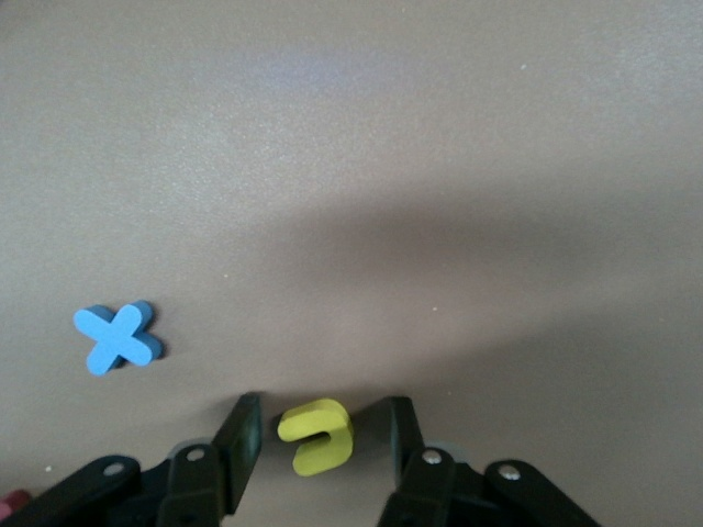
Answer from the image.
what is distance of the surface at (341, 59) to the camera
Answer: ~13.7 centimeters
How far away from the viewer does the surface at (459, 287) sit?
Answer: ~14.7 centimeters
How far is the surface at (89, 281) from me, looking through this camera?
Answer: ~15.2 centimeters
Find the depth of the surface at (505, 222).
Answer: ~14.3 centimeters
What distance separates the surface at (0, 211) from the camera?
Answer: ~14.9 centimeters
